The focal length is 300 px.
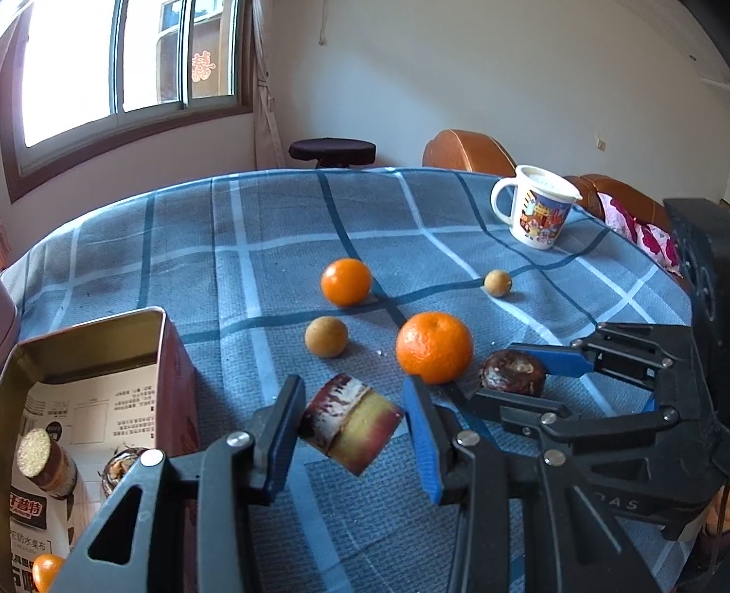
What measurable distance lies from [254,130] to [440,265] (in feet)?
7.27

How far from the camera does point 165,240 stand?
0.24 meters

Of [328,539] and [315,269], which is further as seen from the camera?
[315,269]

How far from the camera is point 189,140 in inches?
49.07

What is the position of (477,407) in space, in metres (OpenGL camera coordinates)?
(0.060, -0.058, -0.141)

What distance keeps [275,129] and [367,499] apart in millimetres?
2419

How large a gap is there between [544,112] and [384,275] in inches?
101.67

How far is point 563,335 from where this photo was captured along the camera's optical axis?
216 millimetres

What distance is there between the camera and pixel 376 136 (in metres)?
2.14

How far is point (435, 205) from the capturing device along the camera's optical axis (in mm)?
368

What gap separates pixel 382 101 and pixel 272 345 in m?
2.36

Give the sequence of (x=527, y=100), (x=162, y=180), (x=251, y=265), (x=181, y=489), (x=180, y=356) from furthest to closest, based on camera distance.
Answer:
1. (x=527, y=100)
2. (x=162, y=180)
3. (x=251, y=265)
4. (x=180, y=356)
5. (x=181, y=489)

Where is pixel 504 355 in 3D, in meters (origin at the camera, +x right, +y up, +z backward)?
(0.080, -0.033, -0.154)

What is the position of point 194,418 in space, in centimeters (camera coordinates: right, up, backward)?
(-9.3, -6.6, -13.3)

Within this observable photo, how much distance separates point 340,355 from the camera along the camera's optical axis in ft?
0.62

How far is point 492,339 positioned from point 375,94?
2.35m

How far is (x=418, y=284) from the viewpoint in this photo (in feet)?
0.85

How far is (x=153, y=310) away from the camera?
0.14m

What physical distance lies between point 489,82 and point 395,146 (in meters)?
0.97

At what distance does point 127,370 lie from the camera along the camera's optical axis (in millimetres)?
151

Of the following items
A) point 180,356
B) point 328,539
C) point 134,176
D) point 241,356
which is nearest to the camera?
point 328,539

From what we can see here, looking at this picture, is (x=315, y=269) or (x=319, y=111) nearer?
(x=315, y=269)

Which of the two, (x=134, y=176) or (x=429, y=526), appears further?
(x=134, y=176)
